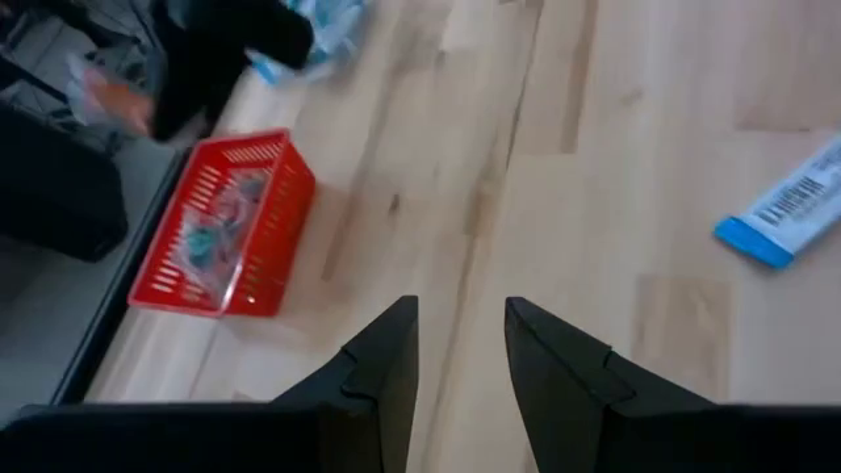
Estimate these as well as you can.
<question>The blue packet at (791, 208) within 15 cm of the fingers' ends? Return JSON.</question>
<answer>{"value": false}</answer>
